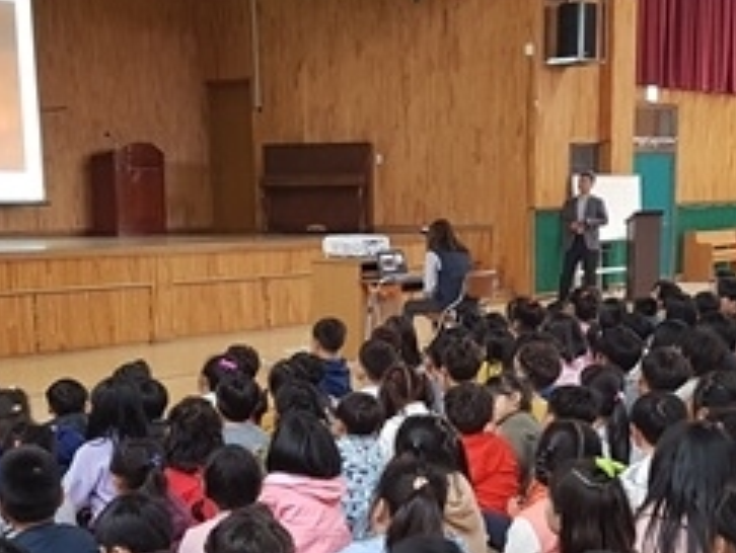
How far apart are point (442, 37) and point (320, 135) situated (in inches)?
63.2

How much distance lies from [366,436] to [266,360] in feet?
15.3

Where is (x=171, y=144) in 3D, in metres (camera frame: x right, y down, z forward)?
(-1.99, -1.33, 13.57)

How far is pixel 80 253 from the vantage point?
8881mm

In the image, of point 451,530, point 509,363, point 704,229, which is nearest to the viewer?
point 451,530

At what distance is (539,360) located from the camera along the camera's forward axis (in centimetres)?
451

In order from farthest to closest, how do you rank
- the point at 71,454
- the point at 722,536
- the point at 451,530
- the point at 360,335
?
1. the point at 360,335
2. the point at 71,454
3. the point at 451,530
4. the point at 722,536

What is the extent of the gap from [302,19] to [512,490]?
32.0 ft

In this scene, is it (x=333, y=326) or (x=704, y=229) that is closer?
(x=333, y=326)

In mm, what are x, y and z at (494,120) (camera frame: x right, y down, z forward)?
(1124, -1373, 11834)

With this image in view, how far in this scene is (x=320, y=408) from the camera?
13.1 feet

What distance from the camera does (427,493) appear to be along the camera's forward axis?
2.61 meters

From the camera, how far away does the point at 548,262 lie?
11729mm

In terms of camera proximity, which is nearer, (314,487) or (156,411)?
(314,487)

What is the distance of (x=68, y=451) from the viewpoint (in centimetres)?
399

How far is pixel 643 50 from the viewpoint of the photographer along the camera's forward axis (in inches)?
509

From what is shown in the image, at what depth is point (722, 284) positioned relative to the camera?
740 centimetres

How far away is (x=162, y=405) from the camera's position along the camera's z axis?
13.9 feet

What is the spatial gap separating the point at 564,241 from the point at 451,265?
2978 millimetres

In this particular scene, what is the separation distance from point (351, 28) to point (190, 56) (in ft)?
6.46

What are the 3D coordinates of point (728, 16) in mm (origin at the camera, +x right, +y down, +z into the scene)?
(3767, -2689, 14000)

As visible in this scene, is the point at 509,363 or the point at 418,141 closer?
the point at 509,363

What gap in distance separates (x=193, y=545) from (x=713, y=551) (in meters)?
1.12
